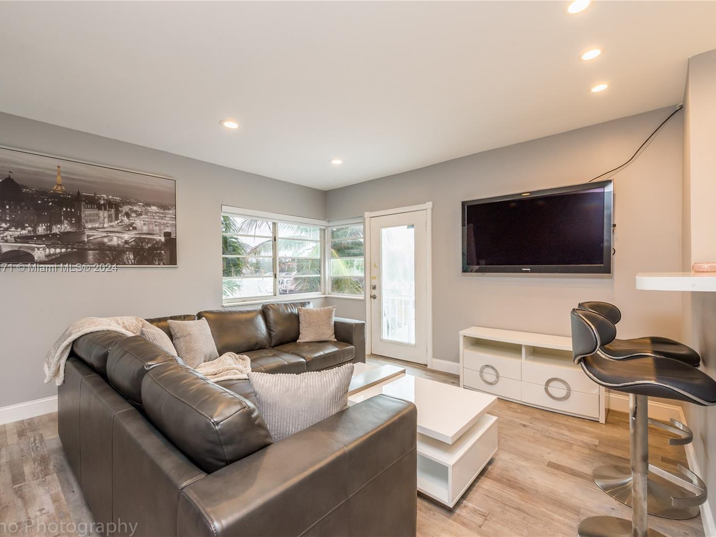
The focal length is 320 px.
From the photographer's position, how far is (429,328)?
4093mm

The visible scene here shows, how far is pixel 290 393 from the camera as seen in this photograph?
118 centimetres

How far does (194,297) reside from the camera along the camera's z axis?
379cm

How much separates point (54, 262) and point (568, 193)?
469 centimetres

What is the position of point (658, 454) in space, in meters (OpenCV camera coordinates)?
(2.03, 1.25, 2.17)

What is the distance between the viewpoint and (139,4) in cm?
158

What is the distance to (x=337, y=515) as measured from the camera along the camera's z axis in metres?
0.97

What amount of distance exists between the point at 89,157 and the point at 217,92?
5.51ft

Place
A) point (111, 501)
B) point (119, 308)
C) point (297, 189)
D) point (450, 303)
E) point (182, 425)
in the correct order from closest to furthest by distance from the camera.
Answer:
1. point (182, 425)
2. point (111, 501)
3. point (119, 308)
4. point (450, 303)
5. point (297, 189)

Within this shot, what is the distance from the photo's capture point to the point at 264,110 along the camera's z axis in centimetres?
265

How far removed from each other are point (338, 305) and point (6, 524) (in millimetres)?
3911

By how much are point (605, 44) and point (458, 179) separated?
78.4 inches

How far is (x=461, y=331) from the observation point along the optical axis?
3494 millimetres

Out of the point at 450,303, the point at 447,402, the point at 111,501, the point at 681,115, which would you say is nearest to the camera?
the point at 111,501

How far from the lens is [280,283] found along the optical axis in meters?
4.79

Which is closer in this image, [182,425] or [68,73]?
[182,425]

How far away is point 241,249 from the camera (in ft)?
14.3

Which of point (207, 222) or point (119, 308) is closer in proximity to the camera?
point (119, 308)

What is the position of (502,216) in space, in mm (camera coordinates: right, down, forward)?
(1536, -552, 3428)

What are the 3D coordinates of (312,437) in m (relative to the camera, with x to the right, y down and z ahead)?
(-0.15, 0.55, 1.06)

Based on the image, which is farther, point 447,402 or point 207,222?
point 207,222

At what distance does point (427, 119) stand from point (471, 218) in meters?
1.30

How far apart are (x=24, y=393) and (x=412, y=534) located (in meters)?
3.38
